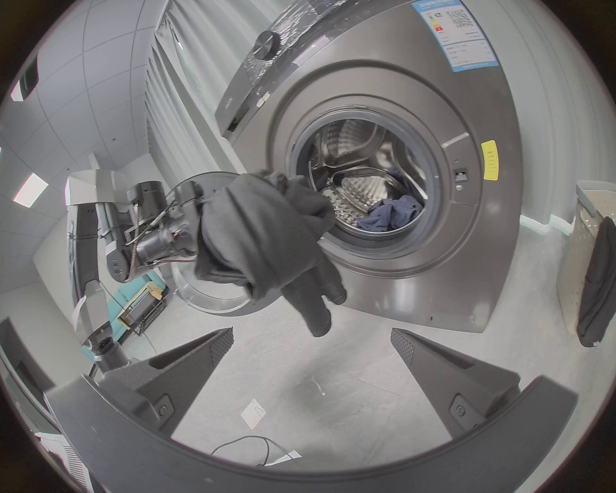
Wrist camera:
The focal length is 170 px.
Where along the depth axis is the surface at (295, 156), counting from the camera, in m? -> Its depth is about 0.332 m.
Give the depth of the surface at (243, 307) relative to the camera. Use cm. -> That's 43.1 cm.
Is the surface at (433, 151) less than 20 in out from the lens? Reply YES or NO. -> YES
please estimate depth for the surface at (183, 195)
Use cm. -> I'd estimate 18.4 cm.
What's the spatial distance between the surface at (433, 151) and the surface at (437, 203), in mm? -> Best guess: 82 mm.
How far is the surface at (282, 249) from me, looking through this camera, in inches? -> Maybe 6.2 in.
